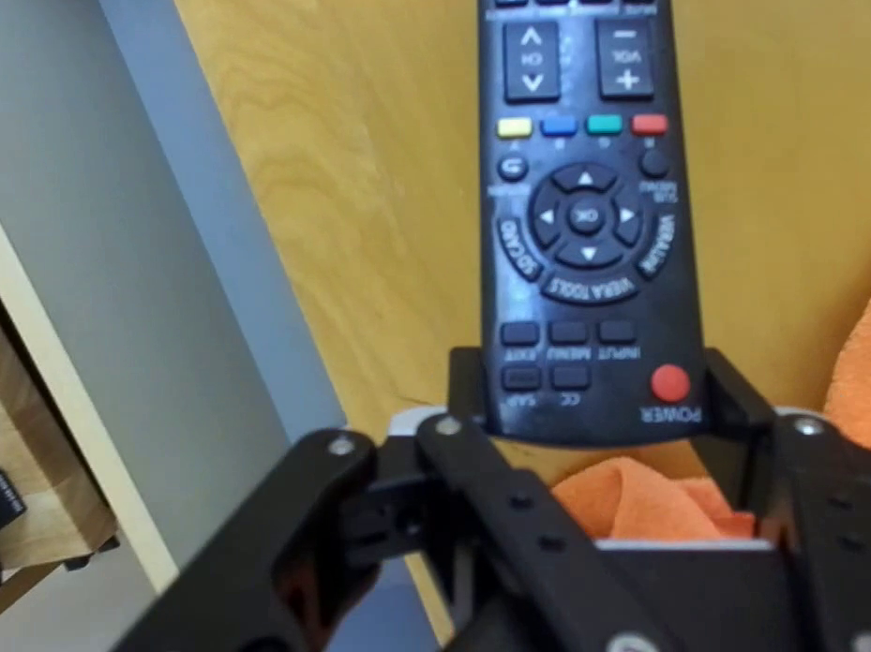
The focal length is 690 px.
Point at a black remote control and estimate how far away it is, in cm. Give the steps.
Location: (593, 341)
Edges: (481, 214), (689, 207)
Size in the image = √((689 - 481)² + (214 - 207)²) = 208 px
True size ≈ 4.7 cm
Distance = focal length × true size / size in the image = 690 × 4.7 / 208 = 15.6 cm
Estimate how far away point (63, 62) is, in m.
0.538
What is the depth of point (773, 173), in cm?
26.2
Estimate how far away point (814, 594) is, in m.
0.076
